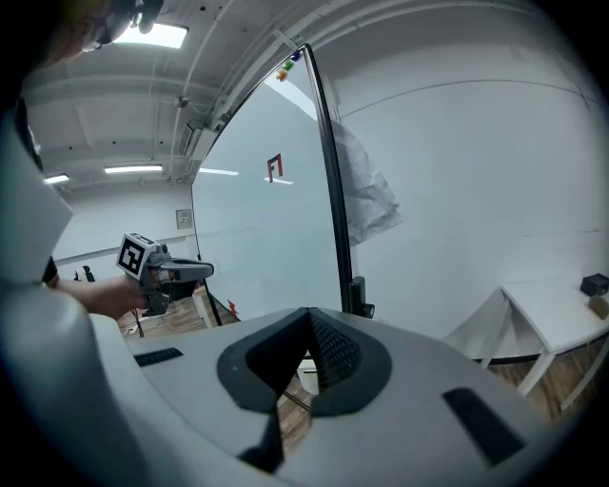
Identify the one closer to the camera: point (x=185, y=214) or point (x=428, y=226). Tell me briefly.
Point (x=428, y=226) sits closer.

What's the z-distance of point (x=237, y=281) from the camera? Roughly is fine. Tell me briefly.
Roughly 54 cm from the viewpoint.

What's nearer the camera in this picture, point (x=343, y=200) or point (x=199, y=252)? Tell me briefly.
Point (x=343, y=200) is closer to the camera.

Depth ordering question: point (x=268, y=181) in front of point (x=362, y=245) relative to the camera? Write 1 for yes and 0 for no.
1

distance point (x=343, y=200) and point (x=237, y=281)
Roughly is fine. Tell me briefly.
Approximately 52 cm.

